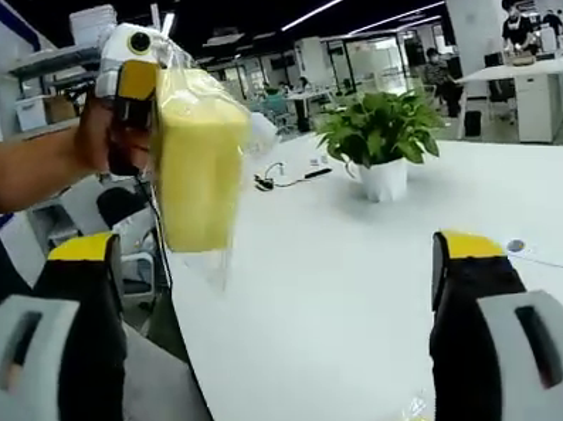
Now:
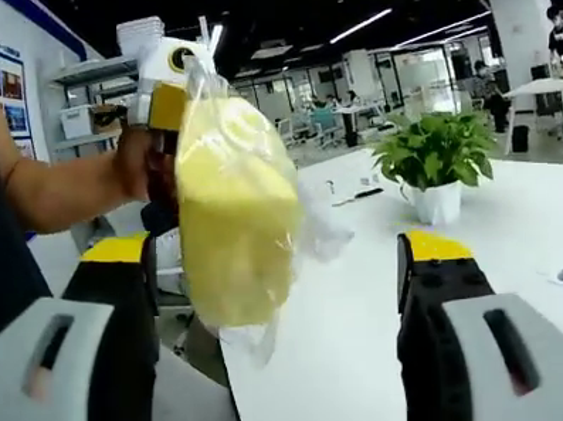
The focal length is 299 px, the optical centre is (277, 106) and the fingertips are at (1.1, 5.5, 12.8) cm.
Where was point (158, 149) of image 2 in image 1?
[122, 118]
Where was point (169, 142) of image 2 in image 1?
[134, 110]
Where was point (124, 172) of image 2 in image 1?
[85, 147]
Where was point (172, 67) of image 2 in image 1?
[131, 49]
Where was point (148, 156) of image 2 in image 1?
[110, 130]
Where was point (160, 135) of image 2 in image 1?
[126, 105]
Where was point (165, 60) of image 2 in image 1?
[124, 43]
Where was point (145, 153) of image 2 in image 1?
[107, 128]
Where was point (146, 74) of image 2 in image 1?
[108, 55]
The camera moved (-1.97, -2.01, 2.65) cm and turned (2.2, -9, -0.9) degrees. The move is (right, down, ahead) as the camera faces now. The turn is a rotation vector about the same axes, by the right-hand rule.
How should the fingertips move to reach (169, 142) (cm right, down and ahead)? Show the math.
In image 1: (134, 110)
Lens distortion: too large to triangulate
Depth by eye ≈ 24.4 cm
Right of the camera ≈ -9.3 cm
Down from the camera ≈ 3.1 cm
From the fingertips = (right, down, depth) - fingertips = (-9.3, 3.1, 24.4) - (1.1, 5.5, 12.8) = (-10.4, -2.4, 11.6) cm
Would closing now pinch that exact spot? no
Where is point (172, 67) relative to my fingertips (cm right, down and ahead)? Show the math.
In image 1: (131, 49)
Lens distortion: too large to triangulate
Depth by eye ≈ 26.2 cm
Right of the camera ≈ -9.7 cm
Down from the camera ≈ -3.6 cm
From the fingertips = (right, down, depth) - fingertips = (-9.7, -3.6, 26.2) - (1.1, 5.5, 12.8) = (-10.8, -9.1, 13.4) cm
Would closing now pinch that exact spot? no
